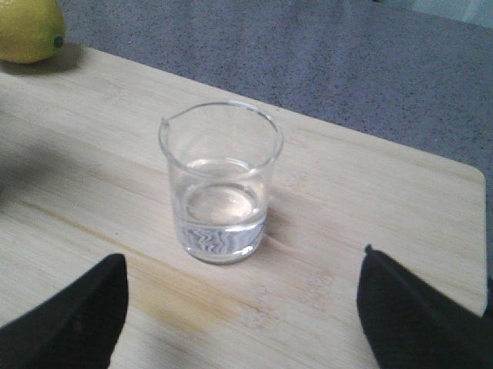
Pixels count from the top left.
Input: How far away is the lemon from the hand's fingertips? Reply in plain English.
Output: Looks like 24.1 cm.
